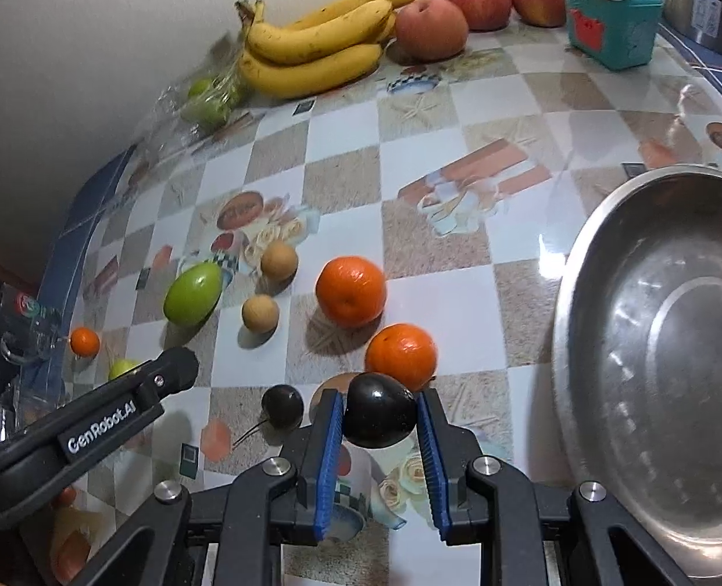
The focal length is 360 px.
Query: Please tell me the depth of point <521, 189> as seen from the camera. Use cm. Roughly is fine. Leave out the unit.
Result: 21
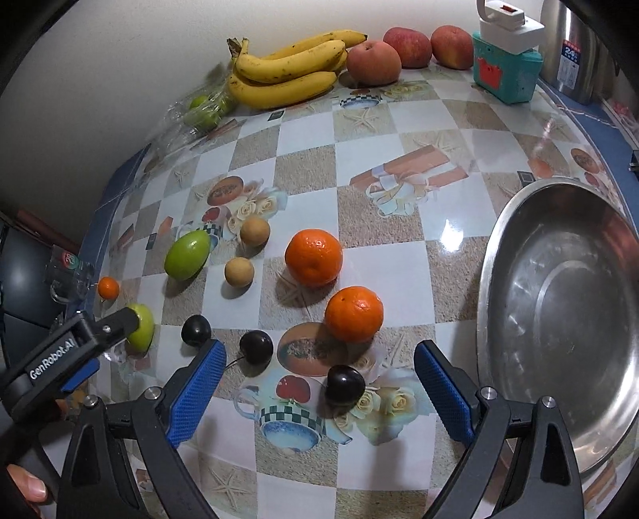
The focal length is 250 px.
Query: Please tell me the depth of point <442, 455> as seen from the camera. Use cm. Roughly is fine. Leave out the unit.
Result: 12
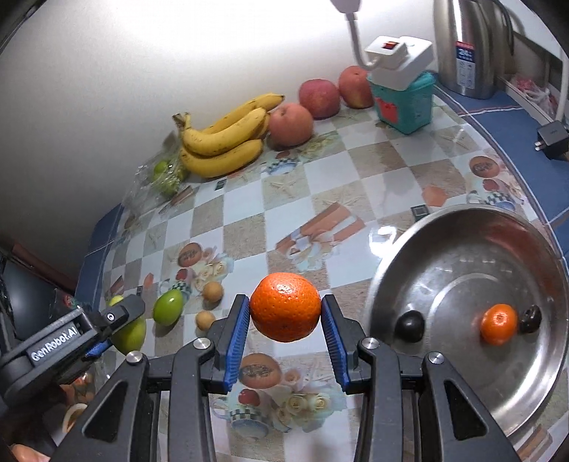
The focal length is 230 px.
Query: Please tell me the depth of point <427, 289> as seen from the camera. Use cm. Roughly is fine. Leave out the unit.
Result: 18
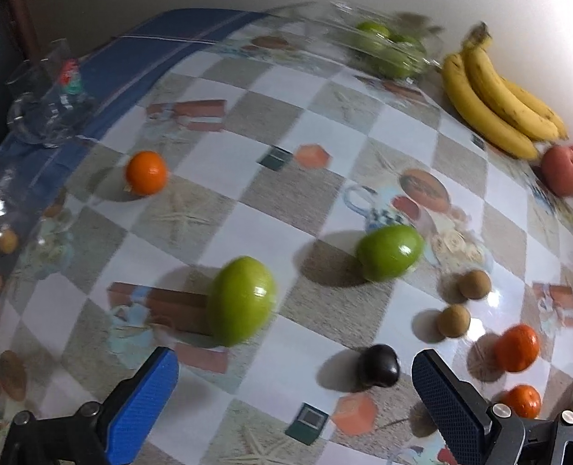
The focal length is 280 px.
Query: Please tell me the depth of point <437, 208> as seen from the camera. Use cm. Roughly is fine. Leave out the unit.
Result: 22
